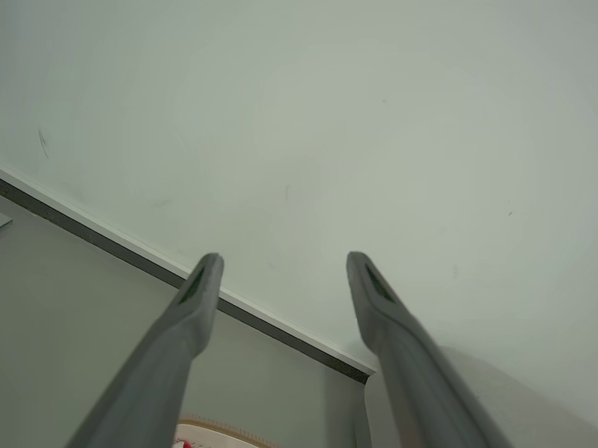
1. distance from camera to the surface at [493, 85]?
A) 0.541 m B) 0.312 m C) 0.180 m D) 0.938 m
A) 0.541 m
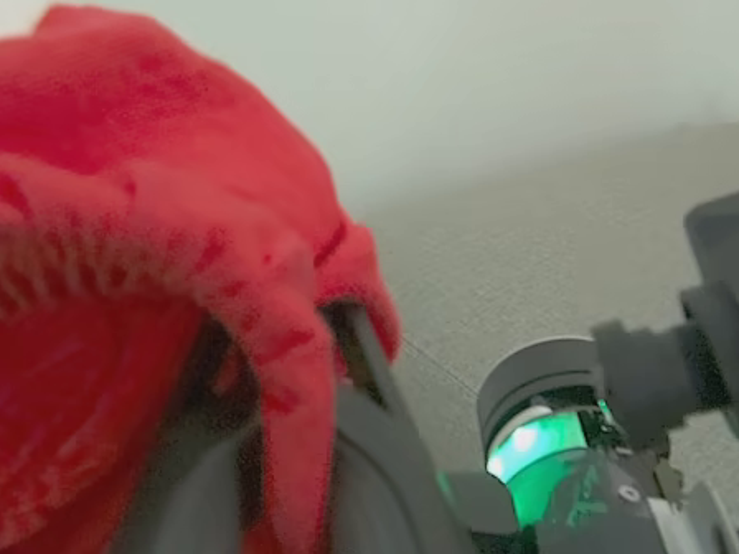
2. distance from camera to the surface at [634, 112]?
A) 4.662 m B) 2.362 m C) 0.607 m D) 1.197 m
D) 1.197 m
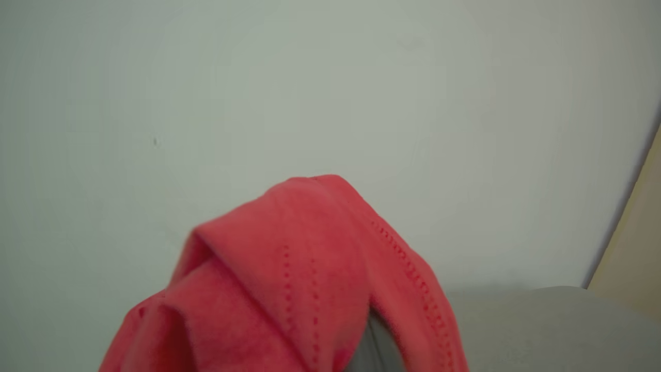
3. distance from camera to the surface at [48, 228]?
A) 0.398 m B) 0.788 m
A) 0.398 m
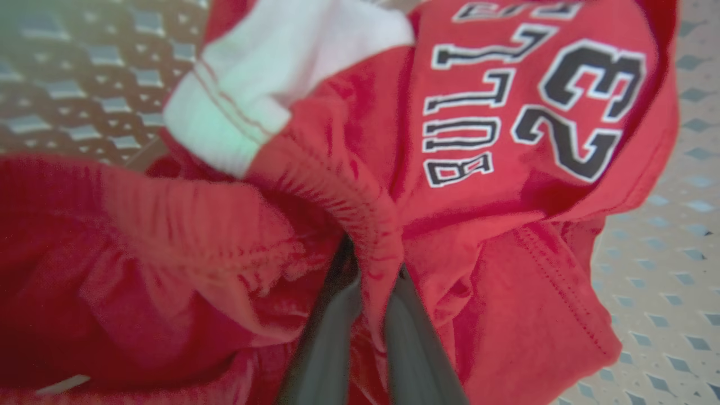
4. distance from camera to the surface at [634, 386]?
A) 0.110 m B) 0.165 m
A) 0.110 m
